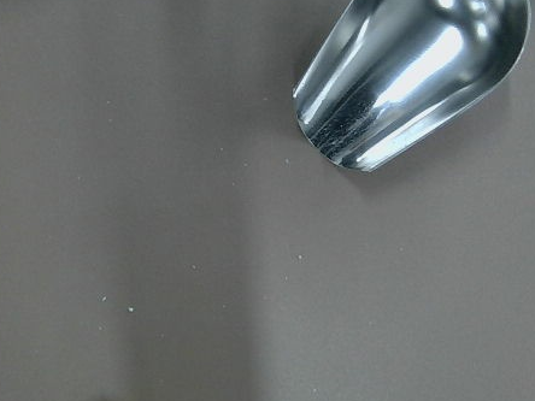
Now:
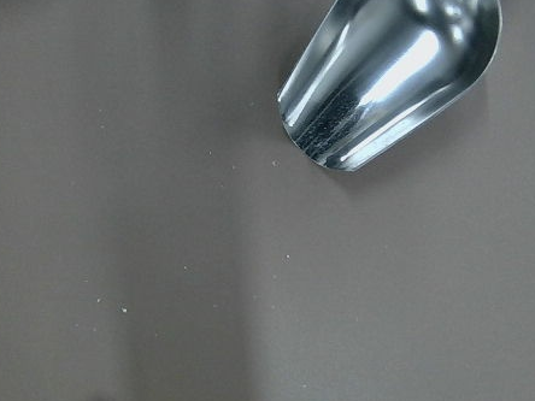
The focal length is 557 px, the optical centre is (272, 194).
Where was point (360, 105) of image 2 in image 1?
[378, 104]
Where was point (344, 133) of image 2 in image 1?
[360, 131]
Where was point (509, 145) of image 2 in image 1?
[531, 147]
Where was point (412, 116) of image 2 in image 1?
[432, 115]
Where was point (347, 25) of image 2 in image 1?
[367, 19]
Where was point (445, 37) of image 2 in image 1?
[469, 34]
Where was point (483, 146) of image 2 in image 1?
[504, 147]
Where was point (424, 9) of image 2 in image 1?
[448, 3]
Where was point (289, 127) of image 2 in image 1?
[304, 124]
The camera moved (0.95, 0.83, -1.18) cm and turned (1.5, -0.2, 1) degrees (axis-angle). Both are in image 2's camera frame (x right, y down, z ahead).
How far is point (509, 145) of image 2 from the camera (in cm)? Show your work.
In image 1: (531, 147)
Lens distortion: small
Corrected for the turn = (531, 147) rotated by (-1.5, 0.2, -1) degrees = (532, 157)
Disparity in x = 532 - 509 = 23 px
Pixels from centre = 532 - 272 = 260 px
Depth = (focal length × move right - pixels from centre × move ahead) / disparity = (557 × 0.95 - 260 × (-1.18)) / 23 = (529.15 - (-306.8)) / 23 = 835.95 / 23 = 36.3 cm
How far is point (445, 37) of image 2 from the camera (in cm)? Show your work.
In image 1: (469, 34)
Lens distortion: small
Corrected for the turn = (469, 34) rotated by (-1.5, 0.2, -1) degrees = (467, 46)
Disparity in x = 467 - 445 = 22 px
Pixels from centre = 467 - 272 = 195 px
Depth = (focal length × move right - pixels from centre × move ahead) / disparity = (557 × 0.95 - 195 × (-1.18)) / 22 = (529.15 - (-230.1)) / 22 = 759.25 / 22 = 34.5 cm
